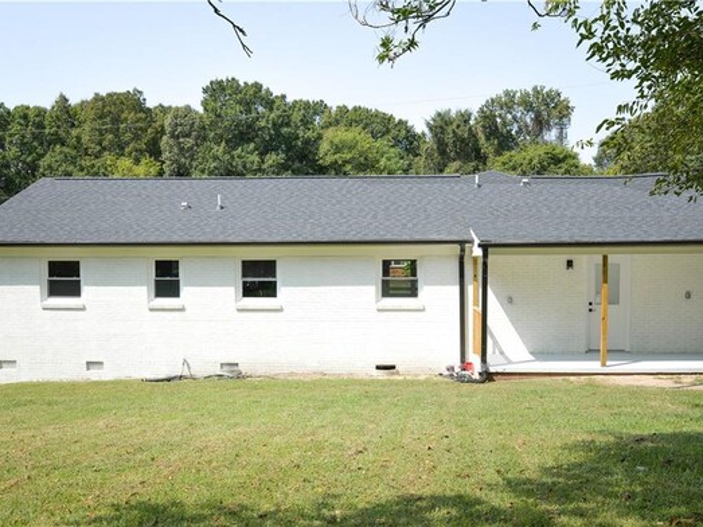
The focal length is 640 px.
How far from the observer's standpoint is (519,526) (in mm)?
5209

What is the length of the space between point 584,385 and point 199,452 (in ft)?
26.8

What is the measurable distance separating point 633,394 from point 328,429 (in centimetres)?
600

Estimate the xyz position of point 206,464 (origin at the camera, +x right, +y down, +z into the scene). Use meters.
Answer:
(-1.63, 2.27, 7.24)

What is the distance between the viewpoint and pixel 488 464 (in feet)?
22.8

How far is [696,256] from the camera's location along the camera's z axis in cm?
1546

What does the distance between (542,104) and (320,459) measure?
208 feet

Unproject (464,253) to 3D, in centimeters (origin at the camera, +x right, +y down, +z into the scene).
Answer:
(276, -25, 1545)

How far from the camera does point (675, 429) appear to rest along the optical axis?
8285 millimetres

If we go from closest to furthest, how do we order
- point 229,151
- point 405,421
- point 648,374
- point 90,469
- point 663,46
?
point 663,46 → point 90,469 → point 405,421 → point 648,374 → point 229,151

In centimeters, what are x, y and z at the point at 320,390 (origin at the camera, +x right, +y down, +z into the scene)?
(-61, 254, 1275)

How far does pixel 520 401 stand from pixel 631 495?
508 centimetres

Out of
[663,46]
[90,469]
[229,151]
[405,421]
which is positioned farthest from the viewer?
[229,151]

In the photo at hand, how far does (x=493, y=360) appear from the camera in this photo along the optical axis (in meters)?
15.3

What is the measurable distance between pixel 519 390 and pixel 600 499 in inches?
257

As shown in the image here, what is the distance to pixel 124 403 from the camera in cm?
1188

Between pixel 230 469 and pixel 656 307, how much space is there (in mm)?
12447

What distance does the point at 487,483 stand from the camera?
6.33 m

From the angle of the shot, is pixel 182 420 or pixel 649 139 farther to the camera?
pixel 182 420

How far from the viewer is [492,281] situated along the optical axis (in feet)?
52.0

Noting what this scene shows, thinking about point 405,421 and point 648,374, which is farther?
point 648,374

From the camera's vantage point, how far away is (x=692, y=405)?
33.6 ft
